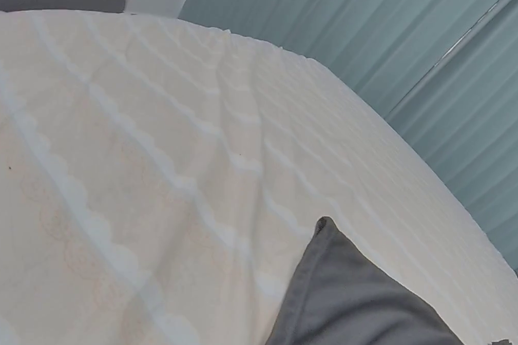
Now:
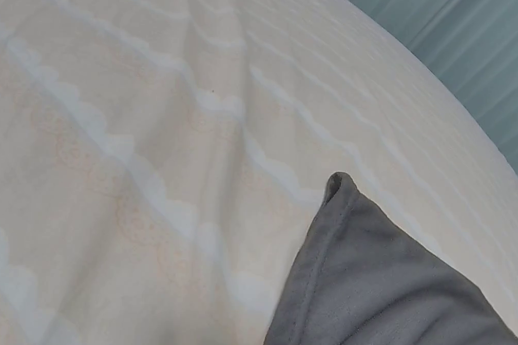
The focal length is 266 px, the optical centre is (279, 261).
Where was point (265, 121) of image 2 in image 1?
[274, 179]
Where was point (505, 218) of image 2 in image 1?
[466, 264]
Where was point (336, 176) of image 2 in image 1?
[322, 219]
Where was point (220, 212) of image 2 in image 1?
[250, 233]
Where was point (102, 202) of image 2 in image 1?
[176, 216]
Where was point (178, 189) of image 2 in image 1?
[223, 216]
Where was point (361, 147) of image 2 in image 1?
[341, 202]
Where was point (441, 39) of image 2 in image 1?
[416, 110]
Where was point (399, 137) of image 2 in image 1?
[371, 196]
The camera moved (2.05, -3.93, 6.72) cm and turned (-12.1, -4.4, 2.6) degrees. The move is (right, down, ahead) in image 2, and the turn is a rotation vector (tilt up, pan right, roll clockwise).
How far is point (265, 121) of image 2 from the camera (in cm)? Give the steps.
In image 1: (274, 179)
Lens distortion: too large to triangulate
Depth by eye ≈ 18.6 cm
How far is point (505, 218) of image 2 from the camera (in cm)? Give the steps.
In image 1: (466, 264)
Lens distortion: too large to triangulate
Depth by eye ≈ 44.1 cm
